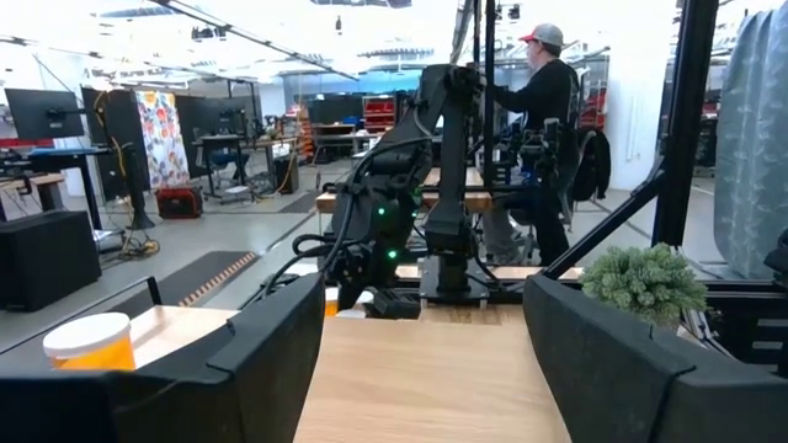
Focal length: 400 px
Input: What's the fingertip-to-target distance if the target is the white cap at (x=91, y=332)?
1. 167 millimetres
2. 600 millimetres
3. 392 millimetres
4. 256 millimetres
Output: 4
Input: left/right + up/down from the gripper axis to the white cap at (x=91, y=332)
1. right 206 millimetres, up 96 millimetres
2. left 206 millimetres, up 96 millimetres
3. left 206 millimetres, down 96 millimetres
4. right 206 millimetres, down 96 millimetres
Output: 3
